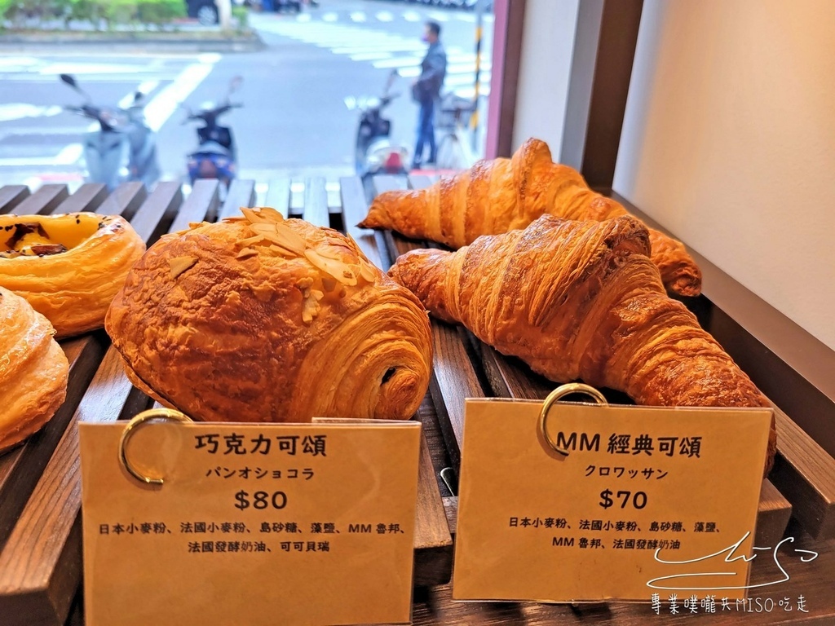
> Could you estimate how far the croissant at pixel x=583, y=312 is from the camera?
Roughly 13.5in.
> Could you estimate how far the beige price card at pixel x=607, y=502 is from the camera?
Roughly 10.4in.
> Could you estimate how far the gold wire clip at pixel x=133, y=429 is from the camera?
Roughly 9.5in.
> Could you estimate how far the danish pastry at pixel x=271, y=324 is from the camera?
Roughly 11.6in.
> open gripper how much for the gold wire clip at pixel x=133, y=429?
Roughly 0.8in.
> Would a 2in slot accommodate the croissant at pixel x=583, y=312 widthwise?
No.
